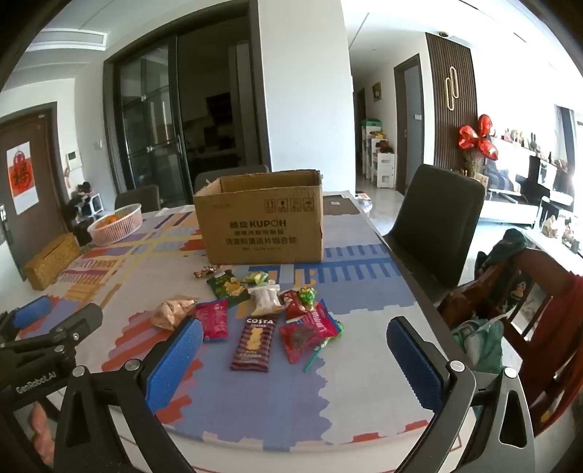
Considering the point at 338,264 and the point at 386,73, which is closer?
the point at 338,264

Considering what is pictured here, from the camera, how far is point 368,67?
296.1 centimetres

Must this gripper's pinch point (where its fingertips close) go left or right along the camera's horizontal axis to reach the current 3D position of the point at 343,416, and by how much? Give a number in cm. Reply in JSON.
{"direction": "right", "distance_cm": 4.8}

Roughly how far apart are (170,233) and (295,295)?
0.50 meters

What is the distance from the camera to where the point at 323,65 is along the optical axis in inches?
44.17

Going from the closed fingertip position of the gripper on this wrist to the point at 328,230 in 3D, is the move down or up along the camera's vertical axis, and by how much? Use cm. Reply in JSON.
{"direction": "up", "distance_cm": 8.6}

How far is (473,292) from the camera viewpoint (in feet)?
1.22

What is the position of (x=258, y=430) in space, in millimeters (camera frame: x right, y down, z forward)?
(-37, 181, 170)

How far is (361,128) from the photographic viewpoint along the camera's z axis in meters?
3.87

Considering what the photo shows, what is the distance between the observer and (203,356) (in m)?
0.26

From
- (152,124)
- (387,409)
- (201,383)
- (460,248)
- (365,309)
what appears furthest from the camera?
(152,124)

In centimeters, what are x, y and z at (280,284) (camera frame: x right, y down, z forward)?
(-2.5, 5.8, 38.2)

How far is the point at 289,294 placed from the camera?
327mm

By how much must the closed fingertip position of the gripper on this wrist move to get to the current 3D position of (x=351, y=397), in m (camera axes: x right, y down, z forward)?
(0.059, 0.121, 0.068)

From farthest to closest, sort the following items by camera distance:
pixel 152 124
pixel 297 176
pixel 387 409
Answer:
pixel 152 124
pixel 297 176
pixel 387 409

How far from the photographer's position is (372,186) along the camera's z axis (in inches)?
143.56

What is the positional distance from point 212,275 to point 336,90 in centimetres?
145.5

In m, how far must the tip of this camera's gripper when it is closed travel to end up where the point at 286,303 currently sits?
0.19

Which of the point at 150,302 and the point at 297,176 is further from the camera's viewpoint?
the point at 297,176

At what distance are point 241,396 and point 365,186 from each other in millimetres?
3871

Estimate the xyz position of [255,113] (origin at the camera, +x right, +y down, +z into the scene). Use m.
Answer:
(-0.278, -0.975, 1.371)

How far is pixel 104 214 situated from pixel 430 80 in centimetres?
372.6

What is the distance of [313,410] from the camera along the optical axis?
188mm

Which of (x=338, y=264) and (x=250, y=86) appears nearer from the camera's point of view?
(x=338, y=264)

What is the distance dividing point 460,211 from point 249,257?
2.105ft

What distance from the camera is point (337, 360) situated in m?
0.24

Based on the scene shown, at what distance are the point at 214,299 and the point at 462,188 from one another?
770 millimetres
